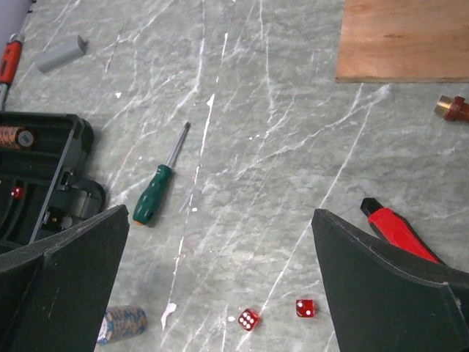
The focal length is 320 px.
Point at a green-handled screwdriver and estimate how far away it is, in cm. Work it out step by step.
Location: (148, 203)
Edge pixels: (138, 224), (188, 123)
Span in the image = √((188 - 138)² + (224 - 123)²) = 113 px
Actual span ≈ 16.2 cm
Depth = focal length · actual span / span in the image = 320 · 16.2 / 113 = 45.9 cm
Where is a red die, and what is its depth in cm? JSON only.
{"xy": [249, 317], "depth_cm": 34.7}
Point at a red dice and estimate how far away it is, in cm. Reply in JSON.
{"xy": [18, 191], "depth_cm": 51.4}
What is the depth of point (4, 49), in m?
0.73
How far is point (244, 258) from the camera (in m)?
0.39
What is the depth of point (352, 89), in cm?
40.9
